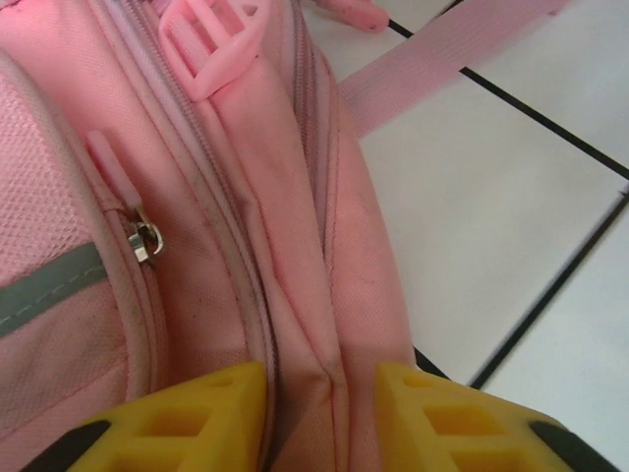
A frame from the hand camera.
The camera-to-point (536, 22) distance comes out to 6.3 inches.
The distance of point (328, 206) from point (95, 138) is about 2.7 inches.
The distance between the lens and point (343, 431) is 3.8 inches.
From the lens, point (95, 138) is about 4.3 inches away.
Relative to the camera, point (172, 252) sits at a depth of 4.2 inches.
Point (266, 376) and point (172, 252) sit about 1.7 inches from each other.
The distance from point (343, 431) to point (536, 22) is 6.9 inches.
